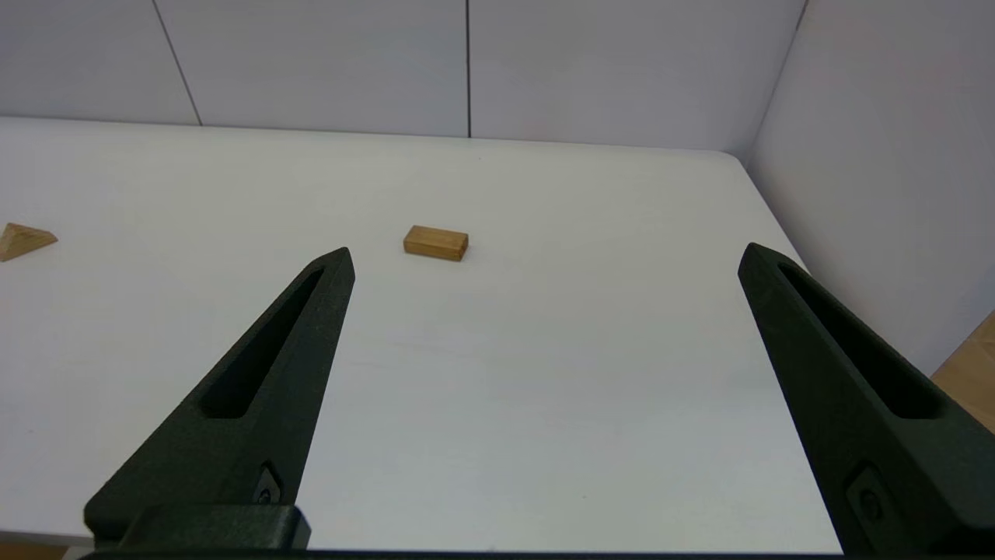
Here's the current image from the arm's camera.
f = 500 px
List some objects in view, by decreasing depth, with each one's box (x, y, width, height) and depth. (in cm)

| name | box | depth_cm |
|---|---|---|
| brown wooden block | [403, 226, 66, 35] | 48.5 |
| wooden triangular block | [0, 223, 58, 38] | 48.2 |

